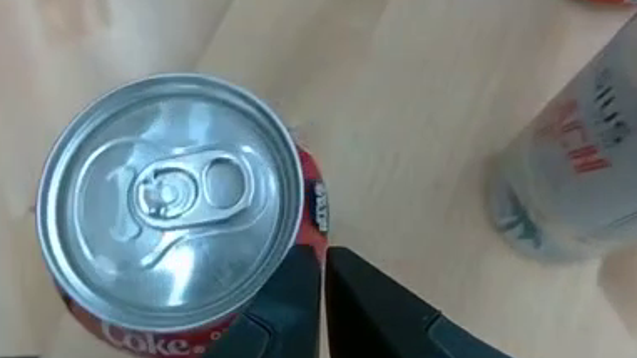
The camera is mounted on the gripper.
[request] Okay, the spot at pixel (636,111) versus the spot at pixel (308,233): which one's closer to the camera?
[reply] the spot at pixel (308,233)
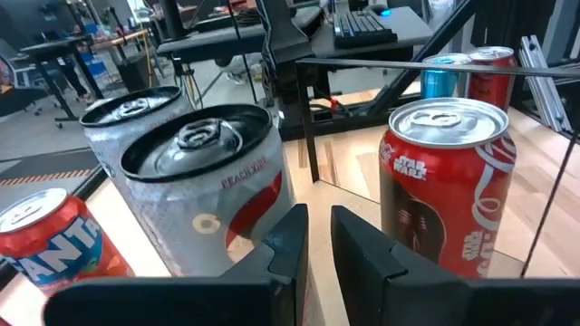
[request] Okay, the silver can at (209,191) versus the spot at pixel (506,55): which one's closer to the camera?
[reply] the silver can at (209,191)
